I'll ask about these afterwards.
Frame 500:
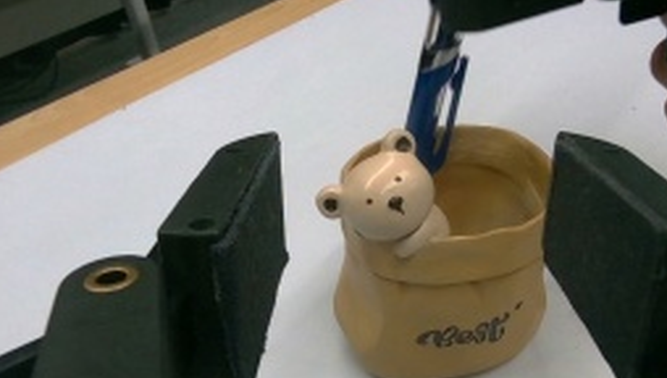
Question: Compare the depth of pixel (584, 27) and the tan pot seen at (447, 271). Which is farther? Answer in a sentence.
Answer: Pixel (584, 27) is further.

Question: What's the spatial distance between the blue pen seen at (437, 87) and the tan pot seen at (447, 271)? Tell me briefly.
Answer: Estimated: 6.0 cm.

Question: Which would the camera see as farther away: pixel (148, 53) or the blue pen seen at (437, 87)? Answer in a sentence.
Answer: The farther one is pixel (148, 53).

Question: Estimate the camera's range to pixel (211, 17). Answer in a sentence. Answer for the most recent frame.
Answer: Its depth is about 229.5 cm.

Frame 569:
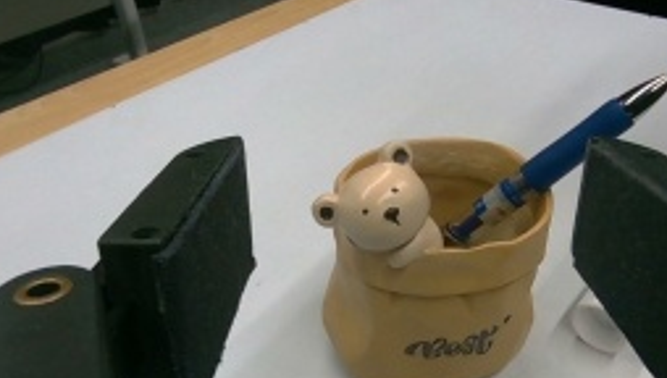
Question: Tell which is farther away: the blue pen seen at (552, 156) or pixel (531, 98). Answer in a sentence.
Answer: Pixel (531, 98) is further away.

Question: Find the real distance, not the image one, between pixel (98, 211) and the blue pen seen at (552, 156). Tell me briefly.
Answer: Approximately 25.5 cm.

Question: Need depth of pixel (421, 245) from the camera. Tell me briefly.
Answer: Depth: 17.8 cm.

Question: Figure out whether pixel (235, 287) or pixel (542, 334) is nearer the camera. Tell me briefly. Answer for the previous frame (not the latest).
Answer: Pixel (235, 287).

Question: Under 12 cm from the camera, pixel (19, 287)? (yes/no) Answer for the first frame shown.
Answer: no

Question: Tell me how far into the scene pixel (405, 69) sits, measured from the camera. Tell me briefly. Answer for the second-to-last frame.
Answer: Estimated at 43.6 cm.

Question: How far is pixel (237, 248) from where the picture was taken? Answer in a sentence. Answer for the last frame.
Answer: Its depth is about 10.2 cm.

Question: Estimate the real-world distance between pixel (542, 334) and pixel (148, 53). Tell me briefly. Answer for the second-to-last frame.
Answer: Straight line: 181.8 cm.

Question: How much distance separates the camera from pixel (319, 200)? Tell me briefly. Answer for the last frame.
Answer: Maybe 17.5 cm.

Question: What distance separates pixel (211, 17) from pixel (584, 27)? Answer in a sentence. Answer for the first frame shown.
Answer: They're about 203.0 cm apart.

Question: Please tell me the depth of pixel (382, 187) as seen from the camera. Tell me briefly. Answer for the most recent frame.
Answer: About 16.8 cm.

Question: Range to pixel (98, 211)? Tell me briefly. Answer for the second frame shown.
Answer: Roughly 33.4 cm from the viewpoint.

